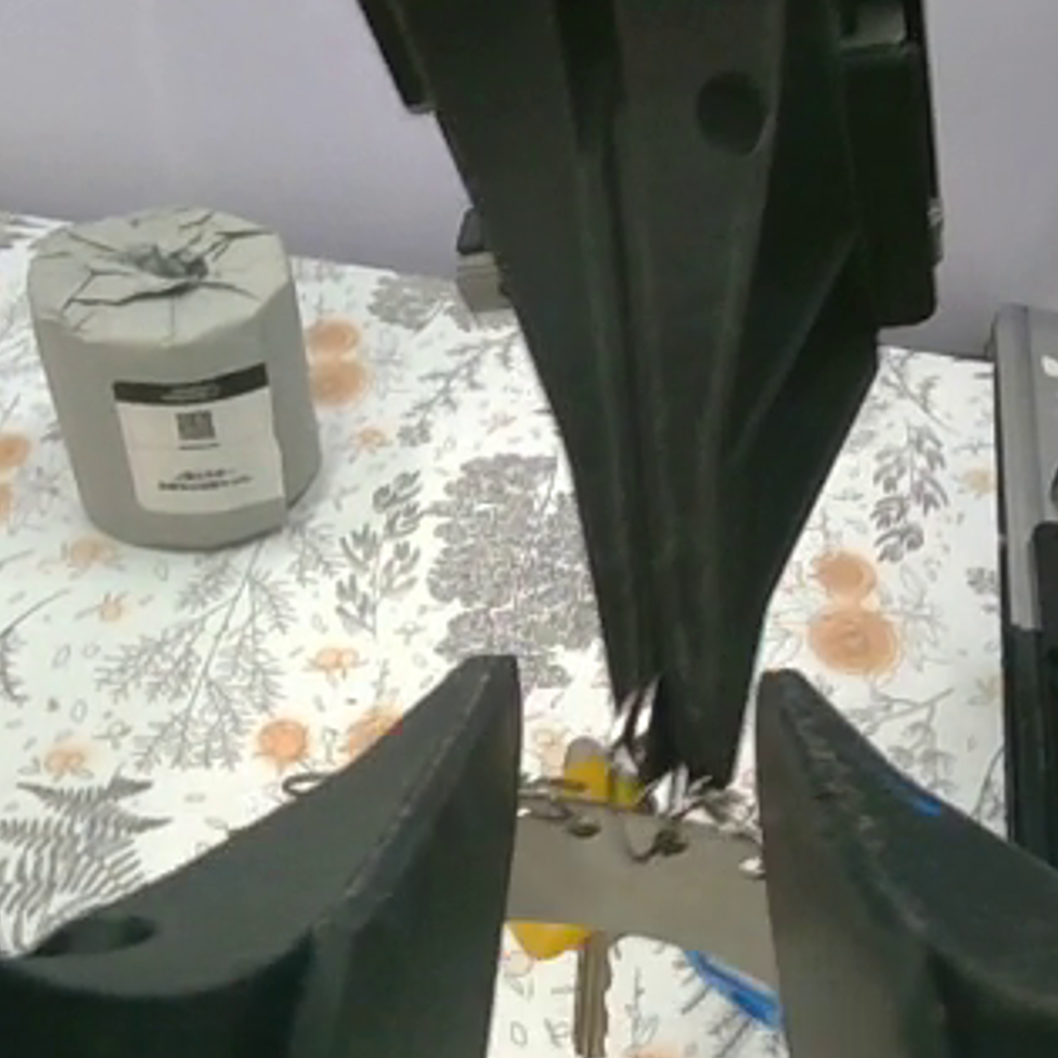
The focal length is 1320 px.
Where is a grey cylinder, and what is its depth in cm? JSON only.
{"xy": [159, 310], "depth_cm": 52.5}
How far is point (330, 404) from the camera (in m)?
0.671
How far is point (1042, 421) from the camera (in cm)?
70.0
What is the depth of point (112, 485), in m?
0.565
